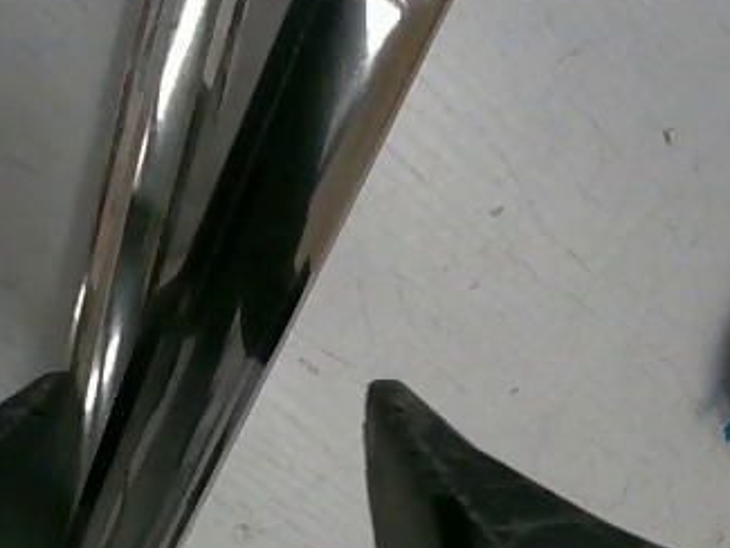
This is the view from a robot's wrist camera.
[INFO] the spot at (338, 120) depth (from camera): 15.2 cm.
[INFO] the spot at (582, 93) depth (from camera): 19.7 cm.
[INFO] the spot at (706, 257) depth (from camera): 22.6 cm.
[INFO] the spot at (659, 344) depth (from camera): 23.1 cm.
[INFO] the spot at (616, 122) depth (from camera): 20.2 cm.
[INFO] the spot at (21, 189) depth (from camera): 15.9 cm.
